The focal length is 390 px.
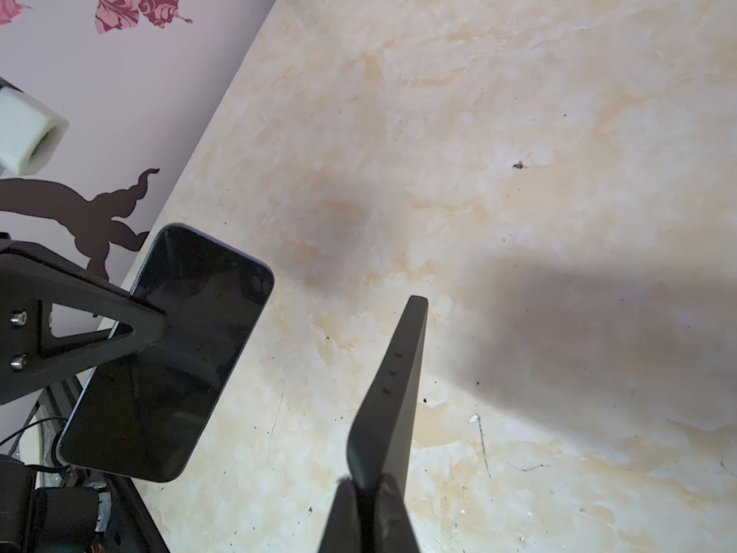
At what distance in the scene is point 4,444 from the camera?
2.062ft

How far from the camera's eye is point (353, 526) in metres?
0.076

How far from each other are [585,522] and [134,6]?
0.791 metres

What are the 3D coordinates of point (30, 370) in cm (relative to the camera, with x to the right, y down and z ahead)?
(-16.8, 4.4, 19.6)

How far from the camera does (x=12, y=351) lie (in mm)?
190

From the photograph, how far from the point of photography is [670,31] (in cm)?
27.8

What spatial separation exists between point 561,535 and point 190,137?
73.8cm

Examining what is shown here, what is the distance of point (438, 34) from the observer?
1.357ft

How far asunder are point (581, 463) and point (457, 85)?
1.016ft

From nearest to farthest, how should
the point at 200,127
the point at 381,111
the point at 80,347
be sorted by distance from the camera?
the point at 80,347, the point at 381,111, the point at 200,127

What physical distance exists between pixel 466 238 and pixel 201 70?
2.002 ft

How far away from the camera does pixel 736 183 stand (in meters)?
0.226

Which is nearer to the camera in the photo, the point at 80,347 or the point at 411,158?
the point at 80,347

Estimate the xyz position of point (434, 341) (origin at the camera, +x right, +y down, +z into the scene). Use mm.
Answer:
(49, 44, 294)

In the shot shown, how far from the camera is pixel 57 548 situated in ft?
1.223

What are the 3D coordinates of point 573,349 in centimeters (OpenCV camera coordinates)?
(12.5, 4.1, 24.2)

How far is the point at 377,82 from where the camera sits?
0.440 meters

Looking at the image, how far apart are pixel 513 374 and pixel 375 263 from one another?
147 mm

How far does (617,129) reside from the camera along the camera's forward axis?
274mm

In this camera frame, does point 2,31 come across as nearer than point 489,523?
No

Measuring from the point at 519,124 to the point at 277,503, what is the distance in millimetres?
348

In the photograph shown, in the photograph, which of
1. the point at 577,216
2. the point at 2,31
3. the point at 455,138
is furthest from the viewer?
the point at 2,31

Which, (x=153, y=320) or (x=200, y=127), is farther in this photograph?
(x=200, y=127)
